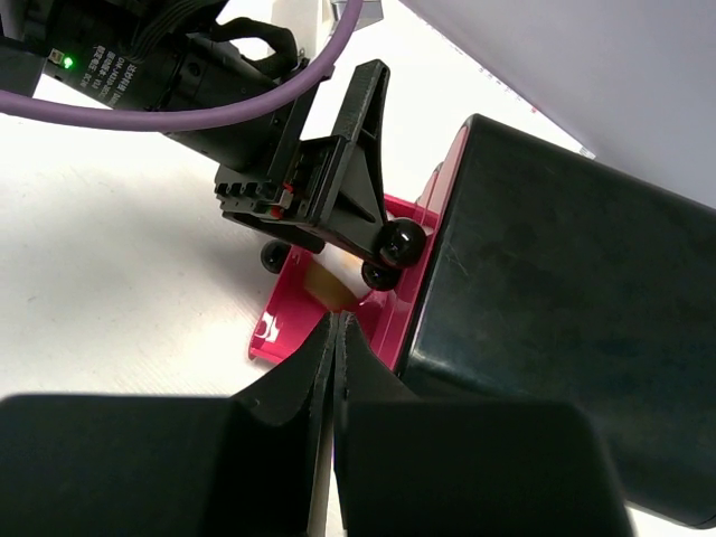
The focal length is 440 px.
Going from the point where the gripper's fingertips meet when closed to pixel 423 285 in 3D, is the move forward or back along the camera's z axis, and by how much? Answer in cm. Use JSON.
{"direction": "forward", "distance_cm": 7.6}

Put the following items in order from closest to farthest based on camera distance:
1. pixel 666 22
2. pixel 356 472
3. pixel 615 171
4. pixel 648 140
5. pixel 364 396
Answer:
1. pixel 356 472
2. pixel 364 396
3. pixel 615 171
4. pixel 666 22
5. pixel 648 140

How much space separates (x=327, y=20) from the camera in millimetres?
246

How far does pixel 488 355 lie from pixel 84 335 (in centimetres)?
33.0

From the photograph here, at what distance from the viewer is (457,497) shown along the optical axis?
0.096 feet

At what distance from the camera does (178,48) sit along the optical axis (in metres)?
0.20

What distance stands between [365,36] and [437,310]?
396 mm

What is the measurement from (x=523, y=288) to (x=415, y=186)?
0.24 metres

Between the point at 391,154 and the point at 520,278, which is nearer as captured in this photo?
the point at 520,278

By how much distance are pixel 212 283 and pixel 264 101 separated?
0.786ft

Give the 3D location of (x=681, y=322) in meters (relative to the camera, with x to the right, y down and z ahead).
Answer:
(0.178, 0.026, 0.239)

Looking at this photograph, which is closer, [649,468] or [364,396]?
[364,396]

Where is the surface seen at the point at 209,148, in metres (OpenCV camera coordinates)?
(-0.078, -0.067, 0.230)

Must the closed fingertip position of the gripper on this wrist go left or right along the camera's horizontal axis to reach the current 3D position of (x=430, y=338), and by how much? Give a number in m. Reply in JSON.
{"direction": "right", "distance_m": 0.042}

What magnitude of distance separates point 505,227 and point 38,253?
0.39m

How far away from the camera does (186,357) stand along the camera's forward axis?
14.61 inches

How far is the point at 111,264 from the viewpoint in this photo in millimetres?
384

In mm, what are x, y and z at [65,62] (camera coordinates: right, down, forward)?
(-121, -88, 179)

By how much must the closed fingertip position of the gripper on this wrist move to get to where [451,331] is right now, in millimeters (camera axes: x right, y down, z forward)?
(52, 11, 68)

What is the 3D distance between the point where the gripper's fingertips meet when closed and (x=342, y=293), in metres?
0.21

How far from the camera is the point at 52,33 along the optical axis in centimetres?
17.1

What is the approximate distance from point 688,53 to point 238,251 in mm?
426

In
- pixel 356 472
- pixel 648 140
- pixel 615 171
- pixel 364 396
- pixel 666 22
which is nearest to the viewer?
pixel 356 472

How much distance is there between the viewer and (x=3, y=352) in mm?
353

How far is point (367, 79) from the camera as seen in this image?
234 millimetres

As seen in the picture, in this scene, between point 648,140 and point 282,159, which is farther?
point 648,140

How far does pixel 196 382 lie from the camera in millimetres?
367
